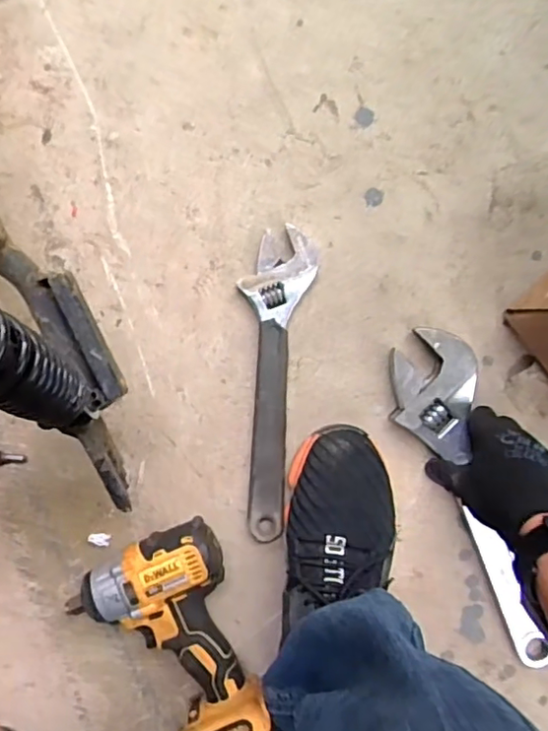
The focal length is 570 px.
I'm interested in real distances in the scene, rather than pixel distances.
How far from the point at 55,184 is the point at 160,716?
0.526 meters

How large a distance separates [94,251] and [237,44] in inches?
9.22

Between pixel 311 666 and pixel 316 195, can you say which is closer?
pixel 311 666

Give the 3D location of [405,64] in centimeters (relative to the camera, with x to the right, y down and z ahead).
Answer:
(12.6, -28.8, 54.8)

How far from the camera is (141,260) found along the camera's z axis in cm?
54.1

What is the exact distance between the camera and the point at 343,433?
51.4 centimetres

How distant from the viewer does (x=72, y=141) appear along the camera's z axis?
1.736ft

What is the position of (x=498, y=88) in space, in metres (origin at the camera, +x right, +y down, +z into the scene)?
(0.216, -0.267, 0.552)

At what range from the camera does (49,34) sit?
52.3cm

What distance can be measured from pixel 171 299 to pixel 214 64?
0.725ft

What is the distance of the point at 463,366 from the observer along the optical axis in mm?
540

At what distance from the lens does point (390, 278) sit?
55.1cm

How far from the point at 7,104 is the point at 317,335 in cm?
35.5

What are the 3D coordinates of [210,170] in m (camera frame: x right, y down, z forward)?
(-0.060, -0.183, 0.539)

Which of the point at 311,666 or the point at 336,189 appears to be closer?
the point at 311,666

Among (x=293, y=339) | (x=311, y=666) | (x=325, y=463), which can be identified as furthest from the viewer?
(x=293, y=339)

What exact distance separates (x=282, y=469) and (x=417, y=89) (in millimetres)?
387

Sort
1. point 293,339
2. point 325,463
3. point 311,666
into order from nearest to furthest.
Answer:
1. point 311,666
2. point 325,463
3. point 293,339

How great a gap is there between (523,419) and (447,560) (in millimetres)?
162

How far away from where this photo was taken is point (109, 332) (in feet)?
1.785

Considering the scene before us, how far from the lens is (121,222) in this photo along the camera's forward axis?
0.537 m

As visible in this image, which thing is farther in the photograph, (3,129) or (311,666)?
(3,129)

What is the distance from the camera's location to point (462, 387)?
1.780 ft
